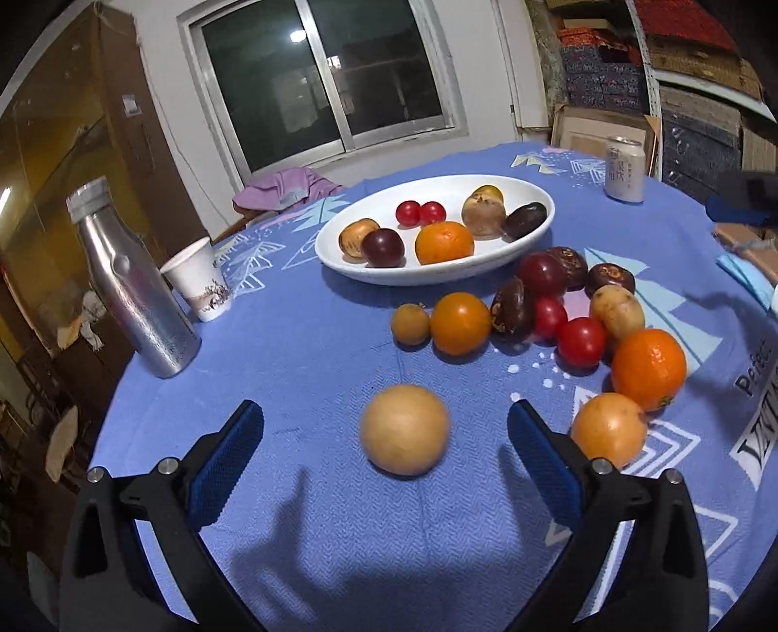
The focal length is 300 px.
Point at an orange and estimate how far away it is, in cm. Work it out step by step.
Location: (444, 242)
Edges: (414, 246), (473, 236)
Size in pixels = √((473 - 414)² + (246 - 236)²) = 60 px
Actual size ≈ 4.7 cm
Depth = focal length × actual size / size in pixels = 300 × 4.7 / 60 = 23.5 cm
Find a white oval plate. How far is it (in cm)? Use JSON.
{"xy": [533, 191], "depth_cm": 28.7}
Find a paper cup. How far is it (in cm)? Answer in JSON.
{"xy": [197, 280], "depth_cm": 28.7}
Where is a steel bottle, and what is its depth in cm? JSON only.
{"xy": [132, 287], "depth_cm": 20.2}
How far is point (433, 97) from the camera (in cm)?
121.3
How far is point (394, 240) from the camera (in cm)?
25.5
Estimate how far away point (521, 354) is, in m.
0.174
